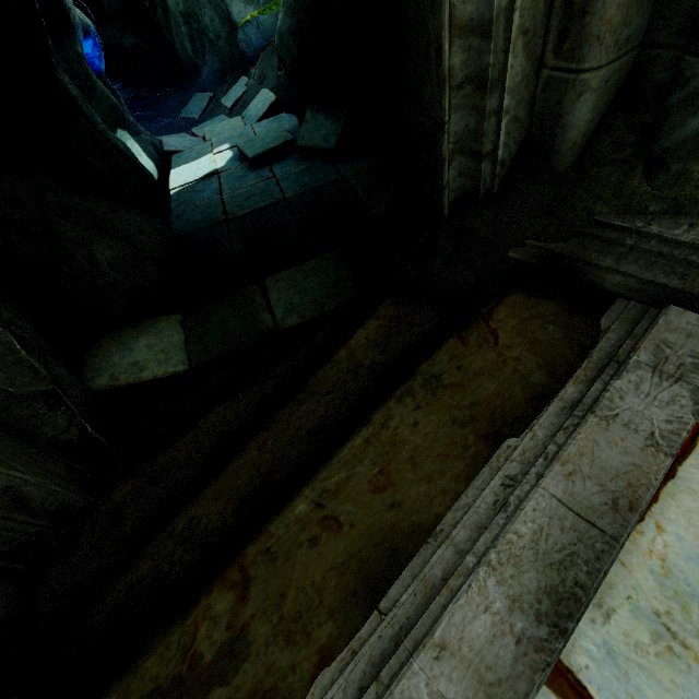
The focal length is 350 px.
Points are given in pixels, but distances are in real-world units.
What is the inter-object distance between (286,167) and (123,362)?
3.72 metres

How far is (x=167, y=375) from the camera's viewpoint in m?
2.83

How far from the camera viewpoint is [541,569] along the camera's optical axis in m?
0.94

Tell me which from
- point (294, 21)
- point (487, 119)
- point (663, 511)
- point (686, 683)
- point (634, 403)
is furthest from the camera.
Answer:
point (294, 21)

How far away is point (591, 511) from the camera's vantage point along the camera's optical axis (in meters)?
0.99

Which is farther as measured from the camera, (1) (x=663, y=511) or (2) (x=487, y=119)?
(2) (x=487, y=119)

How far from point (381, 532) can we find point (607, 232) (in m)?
1.53

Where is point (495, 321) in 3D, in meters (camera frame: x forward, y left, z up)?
(1.63, -0.68, 0.13)

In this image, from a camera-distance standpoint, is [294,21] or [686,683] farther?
[294,21]

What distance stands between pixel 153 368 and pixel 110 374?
304 mm

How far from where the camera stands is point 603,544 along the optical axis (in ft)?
3.09

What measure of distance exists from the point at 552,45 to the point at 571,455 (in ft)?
4.72

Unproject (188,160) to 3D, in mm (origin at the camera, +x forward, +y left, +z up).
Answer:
(6164, 2841, 3342)

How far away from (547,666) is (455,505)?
0.45m

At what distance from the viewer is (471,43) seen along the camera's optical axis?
4.21 ft

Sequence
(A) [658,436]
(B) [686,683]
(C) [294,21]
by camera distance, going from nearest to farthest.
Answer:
(B) [686,683]
(A) [658,436]
(C) [294,21]

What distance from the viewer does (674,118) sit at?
3.99 ft

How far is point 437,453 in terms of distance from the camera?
4.38 feet

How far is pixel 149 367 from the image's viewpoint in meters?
2.85

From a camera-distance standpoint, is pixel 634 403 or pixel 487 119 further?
pixel 487 119

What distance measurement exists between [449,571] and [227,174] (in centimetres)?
598

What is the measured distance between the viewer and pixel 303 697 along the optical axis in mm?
997

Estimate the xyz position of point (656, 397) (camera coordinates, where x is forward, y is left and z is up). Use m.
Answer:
(1.14, -1.00, -0.16)
